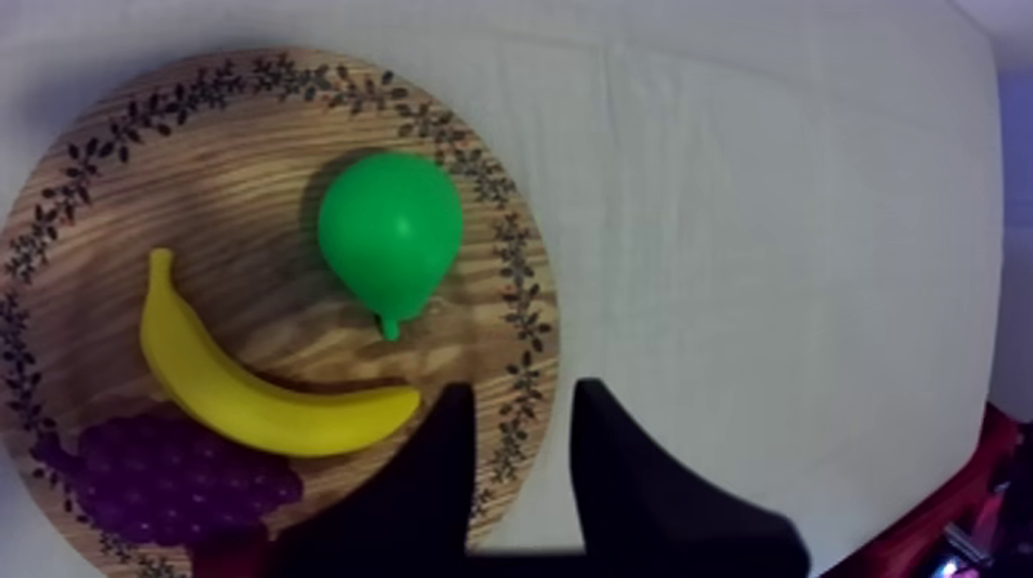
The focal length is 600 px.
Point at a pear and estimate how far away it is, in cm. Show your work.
Location: (394, 231)
Edge pixels: (347, 167), (438, 285)
Size in the image = √((438 − 347)² + (285 − 167)²) = 149 px
Real size ≈ 7.1 cm
Depth = focal length × real size ÷ size in the image = 600 × 7.1 ÷ 149 = 28.6 cm
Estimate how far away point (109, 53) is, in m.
0.240
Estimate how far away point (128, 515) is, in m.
0.223
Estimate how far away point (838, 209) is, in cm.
49.9
